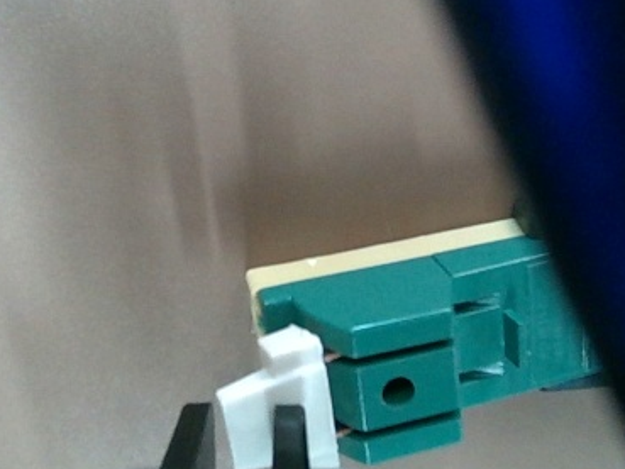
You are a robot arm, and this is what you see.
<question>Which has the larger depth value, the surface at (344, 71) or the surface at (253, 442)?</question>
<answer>the surface at (344, 71)</answer>
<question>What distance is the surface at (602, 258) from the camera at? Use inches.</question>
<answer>about 7.6 in</answer>
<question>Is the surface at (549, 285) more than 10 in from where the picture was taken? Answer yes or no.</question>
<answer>no</answer>
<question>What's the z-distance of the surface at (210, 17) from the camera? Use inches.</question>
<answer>about 6.8 in</answer>
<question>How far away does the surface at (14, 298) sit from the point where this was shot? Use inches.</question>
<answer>about 7.3 in</answer>
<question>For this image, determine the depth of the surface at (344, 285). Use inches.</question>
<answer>about 7.1 in</answer>
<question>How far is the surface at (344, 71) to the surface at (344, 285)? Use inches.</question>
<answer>about 2.4 in</answer>
